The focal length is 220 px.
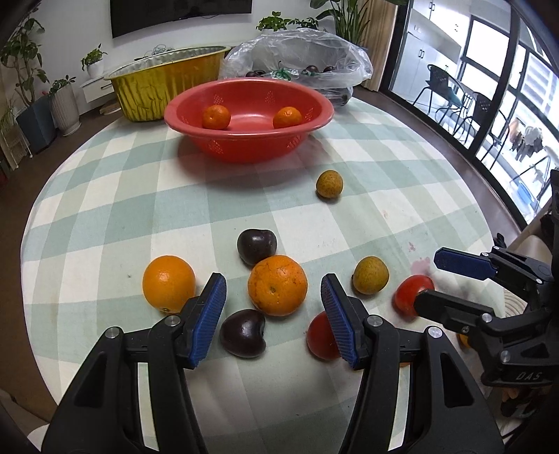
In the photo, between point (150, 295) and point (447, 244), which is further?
point (447, 244)

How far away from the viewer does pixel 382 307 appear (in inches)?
5.57

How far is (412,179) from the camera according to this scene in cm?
24.5

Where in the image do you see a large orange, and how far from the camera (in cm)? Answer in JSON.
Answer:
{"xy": [277, 285], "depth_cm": 12.0}

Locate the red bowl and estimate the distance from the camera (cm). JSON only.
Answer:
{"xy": [244, 147], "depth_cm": 18.7}

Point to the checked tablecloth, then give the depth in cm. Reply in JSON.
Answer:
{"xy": [104, 209], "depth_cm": 17.9}

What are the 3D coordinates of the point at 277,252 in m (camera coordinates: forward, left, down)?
(0.167, -0.004, 0.022)

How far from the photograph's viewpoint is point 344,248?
0.172 m

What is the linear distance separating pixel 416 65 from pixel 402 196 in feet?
10.006

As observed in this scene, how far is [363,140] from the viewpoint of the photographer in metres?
0.290

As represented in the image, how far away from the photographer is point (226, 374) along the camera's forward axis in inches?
4.29

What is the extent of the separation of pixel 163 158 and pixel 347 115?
1.047 feet

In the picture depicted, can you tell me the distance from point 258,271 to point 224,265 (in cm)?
4.0

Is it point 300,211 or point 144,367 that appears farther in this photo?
point 300,211

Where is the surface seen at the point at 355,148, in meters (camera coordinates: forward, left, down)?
(0.273, -0.115, -0.106)

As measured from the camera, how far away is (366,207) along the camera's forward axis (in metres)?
0.203

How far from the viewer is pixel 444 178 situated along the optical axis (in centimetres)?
26.2

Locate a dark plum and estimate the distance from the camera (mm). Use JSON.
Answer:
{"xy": [242, 333], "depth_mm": 108}

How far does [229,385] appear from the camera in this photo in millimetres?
104

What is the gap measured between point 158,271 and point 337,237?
5.54 inches
